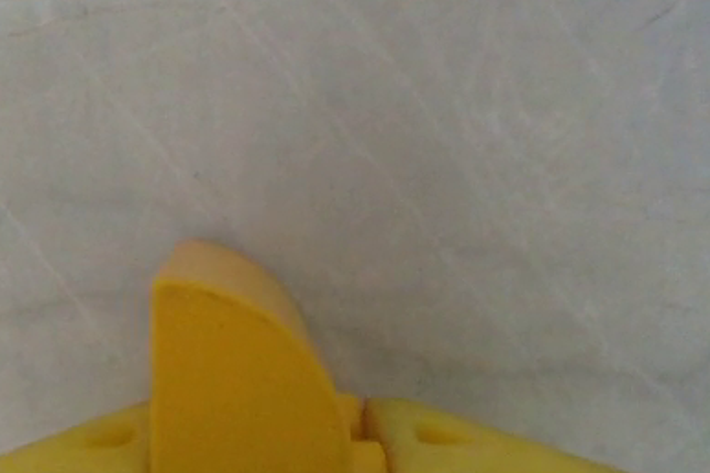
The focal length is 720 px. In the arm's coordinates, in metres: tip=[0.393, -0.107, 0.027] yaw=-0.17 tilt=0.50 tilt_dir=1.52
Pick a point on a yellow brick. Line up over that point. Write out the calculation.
Yellow brick: at (232, 404)
Going straight down, the gripper lands at: (272, 437)
Error right in the image ≈ -0.004 m
Error up in the image ≈ 0.010 m
Image right, in the arm's axes = (cos(yaw), sin(yaw)) = (cos(-0.17), sin(-0.17)) = (0.986, -0.169)
Image up, in the arm's axes = (-sin(yaw), cos(yaw)) = (0.169, 0.986)
Move = error right × image right + error up × image up = -0.004 × (0.986, -0.169) + 0.010 × (0.169, 0.986) = (-0.002, 0.011) m
Goal = tip + move = (0.393, -0.107) + (-0.002, 0.011) = (0.391, -0.096) m
Length of the move = √((-0.002)² + 0.011²) = 0.011 m
Lined up to begin with (within 0.02 m)? 0.011 < 0.02, so yes
